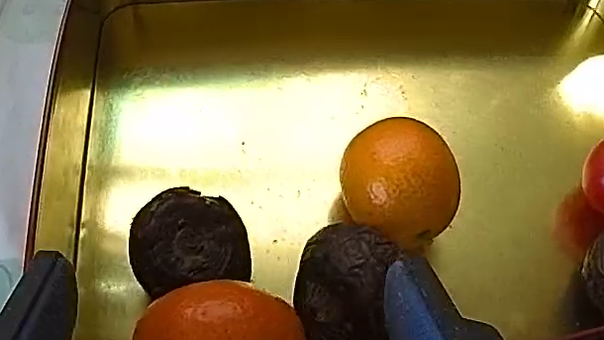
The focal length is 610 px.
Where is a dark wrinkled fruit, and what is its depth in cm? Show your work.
Position in the image: (188, 239)
Opposite edges: (128, 249), (244, 227)
Span in pixels = √((244 - 128)² + (249 - 227)²) = 118 px
Physical span ≈ 3.2 cm
Depth = focal length × physical span / span in pixels = 610 × 3.2 / 118 = 16.5 cm
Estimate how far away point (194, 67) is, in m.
0.235
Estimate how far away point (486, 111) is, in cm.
22.1
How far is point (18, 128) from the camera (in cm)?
21.5
